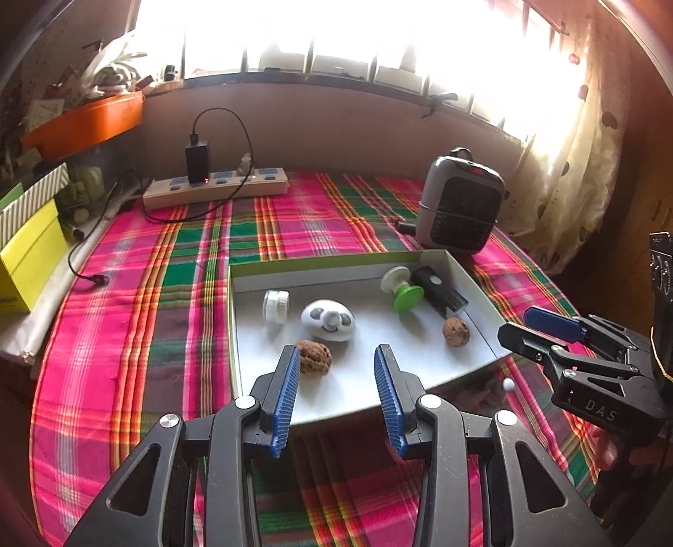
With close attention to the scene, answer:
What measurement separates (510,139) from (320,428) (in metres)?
0.856

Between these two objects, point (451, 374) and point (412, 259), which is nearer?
point (451, 374)

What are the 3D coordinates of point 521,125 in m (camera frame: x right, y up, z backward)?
(0.568, 0.494, -0.527)

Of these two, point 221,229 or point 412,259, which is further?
point 221,229

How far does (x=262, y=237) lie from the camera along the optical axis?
0.307 m

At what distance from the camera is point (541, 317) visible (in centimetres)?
16.1

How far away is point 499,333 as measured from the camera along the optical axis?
0.151 metres

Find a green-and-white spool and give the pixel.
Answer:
(401, 290)

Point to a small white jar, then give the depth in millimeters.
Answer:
(276, 306), 199 millimeters

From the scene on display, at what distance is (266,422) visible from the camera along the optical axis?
71 mm

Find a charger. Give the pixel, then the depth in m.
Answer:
(198, 163), 0.340 m

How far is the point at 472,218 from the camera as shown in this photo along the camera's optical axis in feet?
0.993

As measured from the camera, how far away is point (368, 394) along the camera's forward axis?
181mm

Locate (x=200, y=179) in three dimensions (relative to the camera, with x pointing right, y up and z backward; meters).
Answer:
(-0.224, 0.176, -0.361)

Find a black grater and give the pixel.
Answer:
[440,290]

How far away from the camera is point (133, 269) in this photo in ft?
0.765

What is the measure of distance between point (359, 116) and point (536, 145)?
0.572m

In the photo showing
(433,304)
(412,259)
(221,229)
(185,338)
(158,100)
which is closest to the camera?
(185,338)

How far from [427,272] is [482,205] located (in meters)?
0.132

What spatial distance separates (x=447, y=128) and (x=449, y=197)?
389 millimetres

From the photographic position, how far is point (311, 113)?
1.487 ft

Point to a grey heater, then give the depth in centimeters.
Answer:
(460, 202), 29.1 centimeters

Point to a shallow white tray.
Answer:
(420,370)
